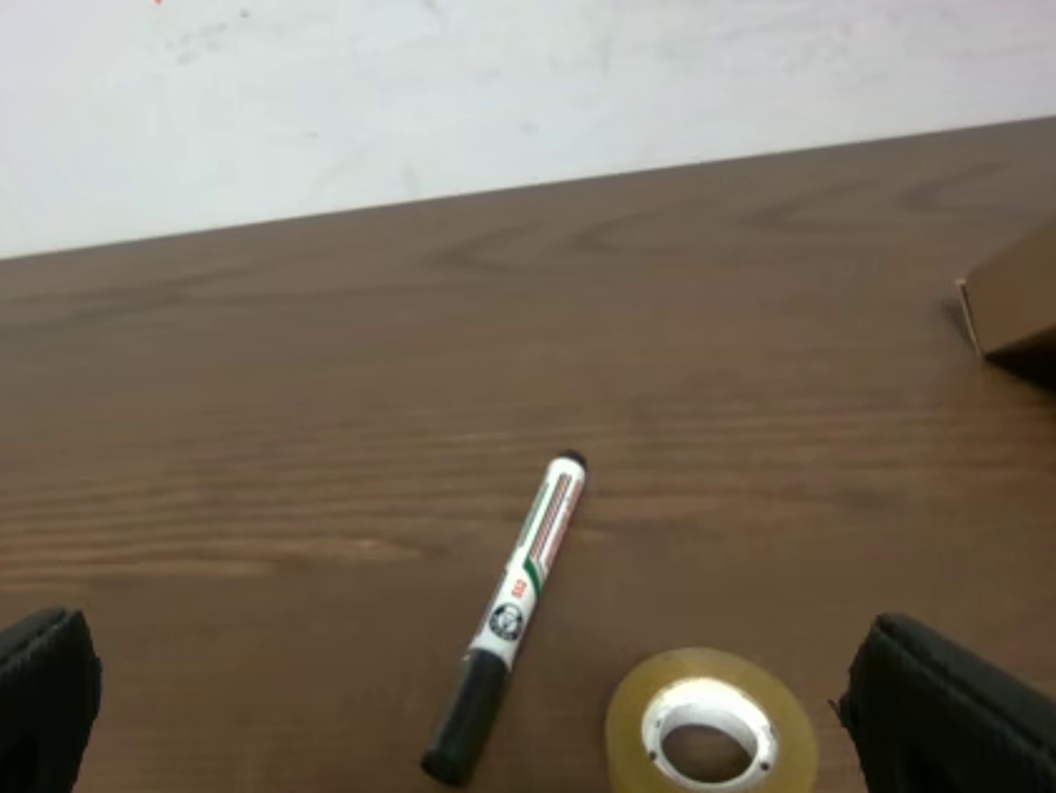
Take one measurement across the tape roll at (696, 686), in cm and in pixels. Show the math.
Physical size ≈ 5.5 cm
Edges: (605, 734), (813, 734)
Size in pixels = 813 − 605 = 208 px
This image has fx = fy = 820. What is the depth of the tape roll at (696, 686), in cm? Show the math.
Depth = focal length × physical size ÷ size in pixels = 820 × 5.5 ÷ 208 = 21.7 cm
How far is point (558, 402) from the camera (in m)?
0.386
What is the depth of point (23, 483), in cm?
39.4
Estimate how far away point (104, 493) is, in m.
0.378
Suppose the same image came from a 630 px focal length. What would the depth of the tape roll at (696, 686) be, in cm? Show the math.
Depth = focal length × physical size ÷ size in pixels = 630 × 5.5 ÷ 208 = 16.7 cm
